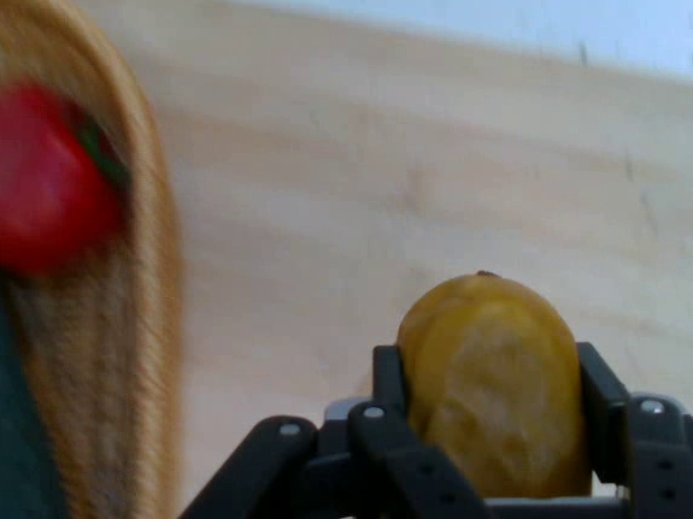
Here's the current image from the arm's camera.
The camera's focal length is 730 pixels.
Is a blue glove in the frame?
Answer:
No
Between the spot at pixel [495, 22] and the spot at pixel [688, 283], what's the distance? I need it in centimetres.
Answer:
15.6
Would the spot at pixel [317, 158] be more than 10 cm from the camera in this shot?
Answer:
Yes
Depth of the red fruit at pixel [30, 175] from the viewer? I need it in centimetres. If something is missing from the image, reply "can't see it".
Answer:
30.8
